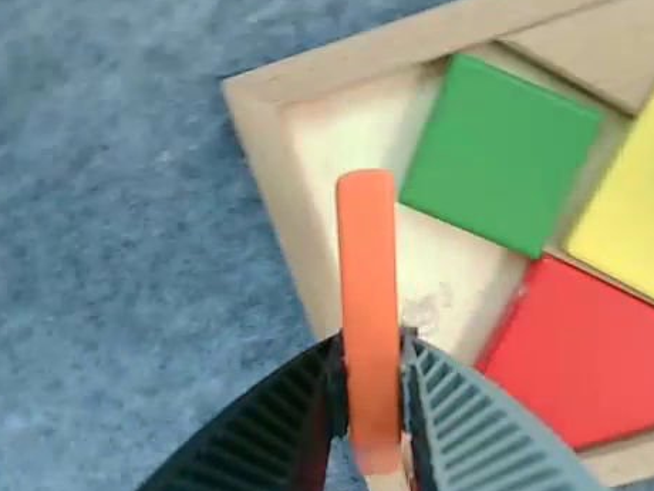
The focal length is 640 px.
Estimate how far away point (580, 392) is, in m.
0.15
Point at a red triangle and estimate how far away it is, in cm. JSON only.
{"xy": [607, 366], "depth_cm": 15.1}
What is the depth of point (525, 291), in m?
0.15
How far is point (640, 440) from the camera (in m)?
0.16
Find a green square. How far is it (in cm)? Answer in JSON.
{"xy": [502, 145], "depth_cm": 14.0}
